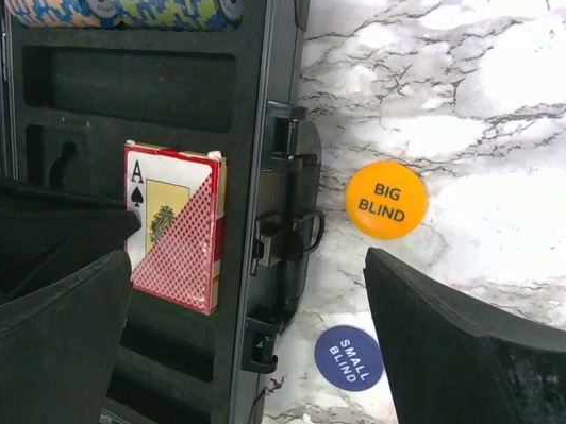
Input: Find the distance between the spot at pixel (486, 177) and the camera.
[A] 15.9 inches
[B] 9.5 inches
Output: B
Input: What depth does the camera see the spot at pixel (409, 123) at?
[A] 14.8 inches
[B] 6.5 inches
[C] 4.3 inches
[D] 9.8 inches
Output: D
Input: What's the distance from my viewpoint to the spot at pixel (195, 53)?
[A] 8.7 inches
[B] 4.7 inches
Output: A
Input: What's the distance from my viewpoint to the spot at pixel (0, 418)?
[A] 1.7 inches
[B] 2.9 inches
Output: B
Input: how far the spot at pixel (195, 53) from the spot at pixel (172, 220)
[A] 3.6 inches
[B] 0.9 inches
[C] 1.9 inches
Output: A
